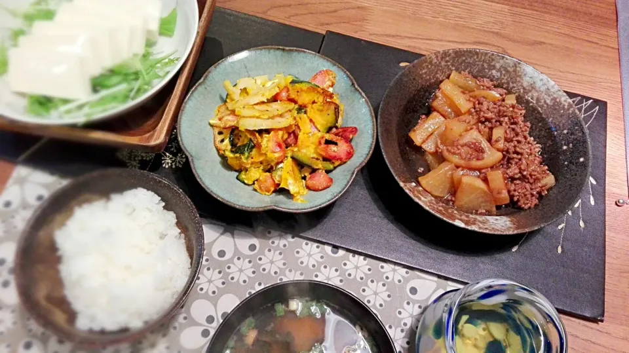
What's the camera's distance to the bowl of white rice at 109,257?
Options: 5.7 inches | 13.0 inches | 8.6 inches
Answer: 13.0 inches
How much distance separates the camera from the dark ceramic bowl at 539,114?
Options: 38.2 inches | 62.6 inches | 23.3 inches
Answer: 23.3 inches
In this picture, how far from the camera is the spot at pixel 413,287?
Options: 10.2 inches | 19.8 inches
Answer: 19.8 inches
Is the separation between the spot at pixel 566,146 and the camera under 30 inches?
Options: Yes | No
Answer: Yes
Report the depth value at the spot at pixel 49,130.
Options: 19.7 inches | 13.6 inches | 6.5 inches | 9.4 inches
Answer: 13.6 inches
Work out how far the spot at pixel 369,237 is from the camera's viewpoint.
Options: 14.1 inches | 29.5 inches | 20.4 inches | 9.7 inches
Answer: 20.4 inches
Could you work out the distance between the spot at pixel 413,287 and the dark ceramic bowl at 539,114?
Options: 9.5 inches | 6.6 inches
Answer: 9.5 inches
